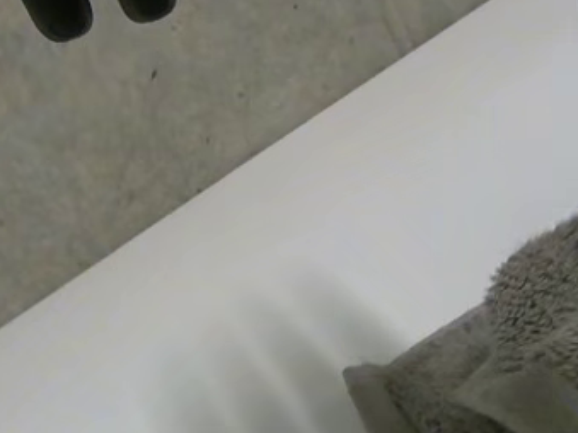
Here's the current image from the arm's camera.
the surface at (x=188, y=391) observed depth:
0.346 metres
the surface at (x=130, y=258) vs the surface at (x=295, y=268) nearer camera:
The surface at (x=295, y=268)
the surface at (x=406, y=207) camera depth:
0.393 metres
